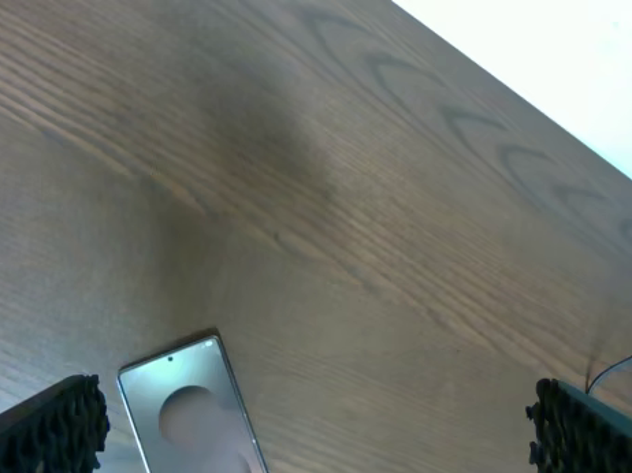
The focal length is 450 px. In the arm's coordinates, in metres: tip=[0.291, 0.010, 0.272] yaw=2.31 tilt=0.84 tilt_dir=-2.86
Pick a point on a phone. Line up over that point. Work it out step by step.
Phone: pixel (178, 387)
Going straight down, the gripper lands at: (162, 379)
Offset right in the image ~ 0.013 m
Offset up in the image ~ -0.006 m
Image right, in the arm's axes = (cos(yaw), sin(yaw)) = (cos(2.31), sin(2.31)) = (-0.674, 0.739)
Image up, in the arm's axes = (-sin(yaw), cos(yaw)) = (-0.739, -0.674)
Move = offset right * image right + offset up * image up = 0.013 * (-0.674, 0.739) + (-0.006) * (-0.739, -0.674) = (-0.004, 0.014) m
New position = tip + move = (0.291, 0.010) + (-0.004, 0.014) = (0.287, 0.024) m
Length of the move = sqrt((-0.004)**2 + 0.014**2) = 0.015 m
Lined up before moving (within 0.02 m)? 0.015 < 0.02, so yes
